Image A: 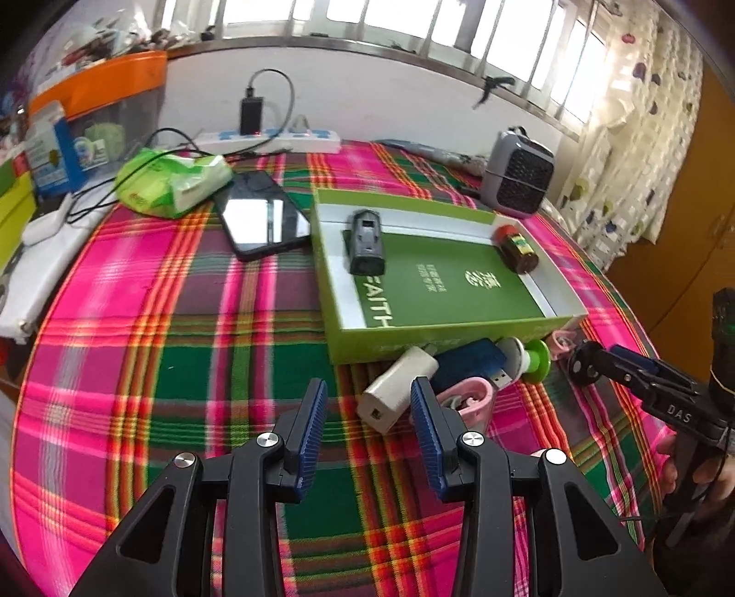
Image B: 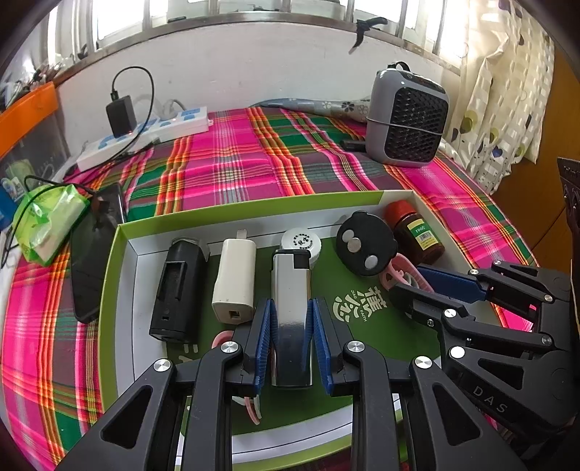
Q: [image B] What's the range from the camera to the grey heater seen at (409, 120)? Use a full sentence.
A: The grey heater seen at (409, 120) sits 20.7 cm from the camera.
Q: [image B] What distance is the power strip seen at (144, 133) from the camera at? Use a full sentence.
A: The scene depth at the power strip seen at (144, 133) is 26.7 cm.
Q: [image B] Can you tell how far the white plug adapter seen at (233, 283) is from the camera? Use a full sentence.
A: The range from the camera to the white plug adapter seen at (233, 283) is 10.6 cm.
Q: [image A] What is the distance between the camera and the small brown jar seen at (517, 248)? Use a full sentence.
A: The small brown jar seen at (517, 248) appears at a camera distance of 26.6 cm.
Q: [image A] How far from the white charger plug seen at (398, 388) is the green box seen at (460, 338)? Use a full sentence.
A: From the green box seen at (460, 338) to the white charger plug seen at (398, 388) it is 6.0 cm.
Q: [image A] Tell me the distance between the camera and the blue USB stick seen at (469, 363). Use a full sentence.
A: The blue USB stick seen at (469, 363) sits 16.4 cm from the camera.
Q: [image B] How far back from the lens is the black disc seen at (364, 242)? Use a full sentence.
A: The distance from the camera to the black disc seen at (364, 242) is 14.7 cm.
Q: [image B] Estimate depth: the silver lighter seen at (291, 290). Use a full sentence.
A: The distance from the camera to the silver lighter seen at (291, 290) comes out to 12.1 cm.
